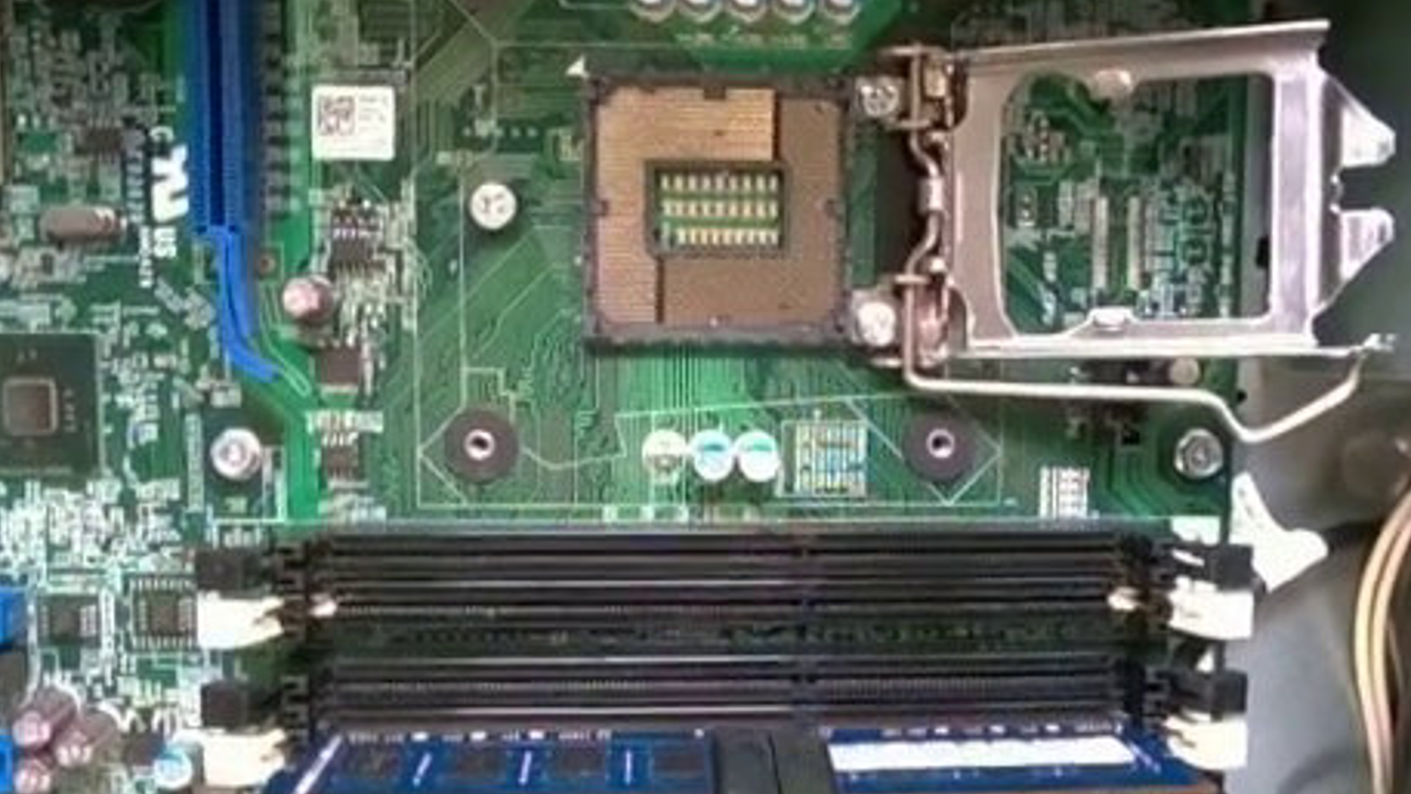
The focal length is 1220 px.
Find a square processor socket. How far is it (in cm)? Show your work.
Pixel: (717, 177)
Edges: (716, 81), (716, 341)
Span in the image = 341 − 81 = 260 px
Real span ≈ 4.1 cm
Depth = focal length × real span / span in the image = 1220 × 4.1 / 260 = 19.2 cm
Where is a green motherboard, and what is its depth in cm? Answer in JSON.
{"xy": [578, 186], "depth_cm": 19.4}
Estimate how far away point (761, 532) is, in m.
0.195
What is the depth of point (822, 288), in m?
0.195
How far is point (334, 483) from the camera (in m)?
0.196
